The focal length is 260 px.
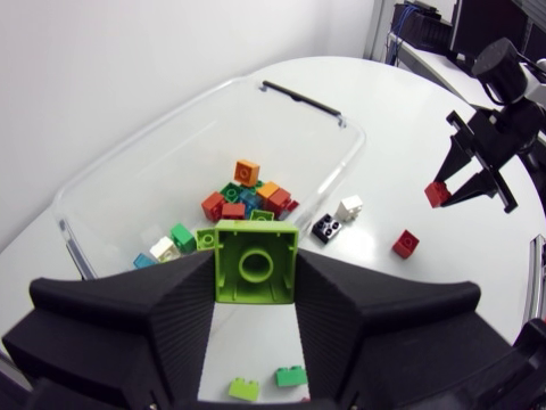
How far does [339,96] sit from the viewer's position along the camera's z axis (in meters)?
0.614

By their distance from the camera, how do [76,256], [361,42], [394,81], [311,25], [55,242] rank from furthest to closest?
[361,42] → [311,25] → [394,81] → [55,242] → [76,256]

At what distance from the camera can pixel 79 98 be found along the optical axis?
0.331 meters

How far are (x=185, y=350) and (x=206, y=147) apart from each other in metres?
0.287

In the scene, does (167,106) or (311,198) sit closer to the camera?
(311,198)

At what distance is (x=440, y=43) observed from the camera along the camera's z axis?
0.956m

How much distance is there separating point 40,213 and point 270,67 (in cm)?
71.6

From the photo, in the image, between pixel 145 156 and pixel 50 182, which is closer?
pixel 145 156

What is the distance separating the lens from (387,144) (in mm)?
514

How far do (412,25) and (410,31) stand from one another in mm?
38

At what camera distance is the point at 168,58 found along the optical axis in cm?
44.3

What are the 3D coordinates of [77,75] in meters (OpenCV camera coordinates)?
(-0.329, -0.215, 0.303)

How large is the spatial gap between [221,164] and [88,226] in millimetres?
202

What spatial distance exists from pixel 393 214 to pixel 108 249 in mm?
420

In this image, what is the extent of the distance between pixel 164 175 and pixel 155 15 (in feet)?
1.112

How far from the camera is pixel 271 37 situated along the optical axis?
2.140ft

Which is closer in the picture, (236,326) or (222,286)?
(222,286)

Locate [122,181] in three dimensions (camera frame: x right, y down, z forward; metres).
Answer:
(-0.156, -0.022, 0.235)

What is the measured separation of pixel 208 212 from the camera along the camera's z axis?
0.360 m

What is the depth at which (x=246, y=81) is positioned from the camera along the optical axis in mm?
300

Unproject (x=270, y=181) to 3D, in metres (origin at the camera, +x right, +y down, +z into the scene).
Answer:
(-0.004, -0.035, 0.390)

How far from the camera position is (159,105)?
0.501 metres

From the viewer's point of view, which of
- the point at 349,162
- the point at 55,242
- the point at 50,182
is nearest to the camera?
the point at 349,162
